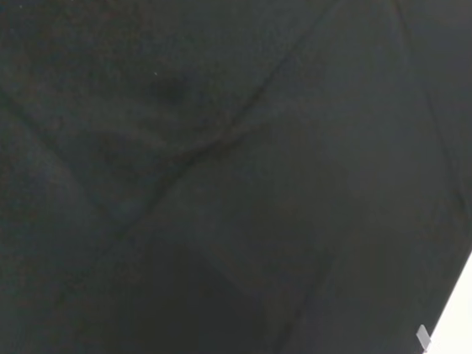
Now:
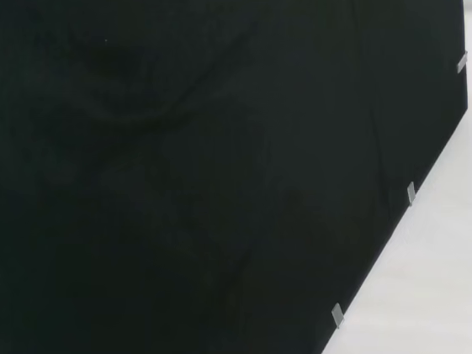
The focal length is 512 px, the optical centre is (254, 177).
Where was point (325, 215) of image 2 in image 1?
[396, 231]
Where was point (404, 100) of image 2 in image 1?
[468, 103]
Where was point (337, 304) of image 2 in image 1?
[422, 326]
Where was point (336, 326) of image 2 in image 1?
[424, 350]
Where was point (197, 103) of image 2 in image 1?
[250, 125]
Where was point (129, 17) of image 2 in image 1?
[175, 48]
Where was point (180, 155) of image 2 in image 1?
[238, 179]
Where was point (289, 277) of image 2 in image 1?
[366, 299]
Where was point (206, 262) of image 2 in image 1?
[276, 287]
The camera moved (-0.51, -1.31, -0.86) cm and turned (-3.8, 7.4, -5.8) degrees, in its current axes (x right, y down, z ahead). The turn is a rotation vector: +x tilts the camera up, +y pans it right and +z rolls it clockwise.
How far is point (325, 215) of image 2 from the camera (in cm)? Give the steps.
In image 1: (396, 231)
Lens distortion: small
Without the rotation = (396, 231) rotated by (3.8, -7.4, 5.8) degrees = (322, 206)
Shift in y = 206 - 215 = -9 px, too small to triangulate
Depth by eye ≈ 67.8 cm
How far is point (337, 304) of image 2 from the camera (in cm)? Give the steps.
In image 1: (422, 326)
Lens distortion: small
Without the rotation = (422, 326) rotated by (3.8, -7.4, 5.8) degrees = (336, 298)
Shift in y = 298 - 304 = -6 px, too small to triangulate
Depth by eye ≈ 76.5 cm
